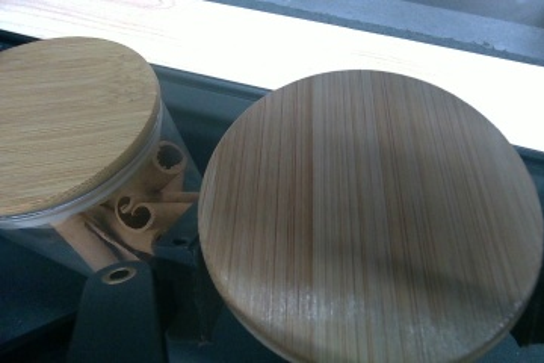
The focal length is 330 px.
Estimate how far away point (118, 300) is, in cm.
6.2
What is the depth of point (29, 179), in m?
0.09
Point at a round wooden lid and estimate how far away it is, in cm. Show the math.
Pixel: (370, 220)
Edges: (200, 216), (540, 216)
Span in pixels = 540 - 200 = 340 px
Real span: about 6.1 cm
Distance = focal length * real span / span in pixels = 330 * 6.1 / 340 = 5.9 cm
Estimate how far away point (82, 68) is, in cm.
10.6
